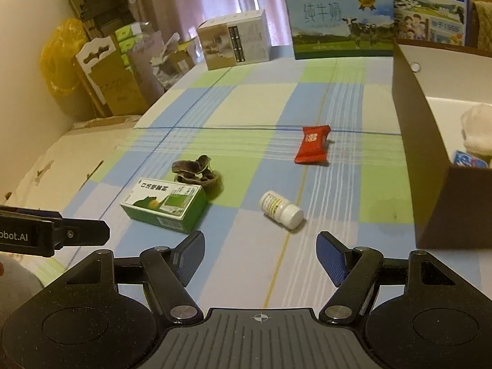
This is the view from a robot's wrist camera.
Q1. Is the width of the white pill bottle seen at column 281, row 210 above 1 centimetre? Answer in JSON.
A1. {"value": true}

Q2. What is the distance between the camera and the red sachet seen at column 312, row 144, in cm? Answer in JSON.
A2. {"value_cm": 35.7}

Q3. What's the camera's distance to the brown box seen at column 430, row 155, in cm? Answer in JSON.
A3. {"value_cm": 20.7}

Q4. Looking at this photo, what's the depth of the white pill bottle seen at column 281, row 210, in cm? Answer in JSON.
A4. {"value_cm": 28.2}

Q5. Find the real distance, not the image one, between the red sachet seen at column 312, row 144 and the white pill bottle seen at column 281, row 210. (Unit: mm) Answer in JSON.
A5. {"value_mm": 119}

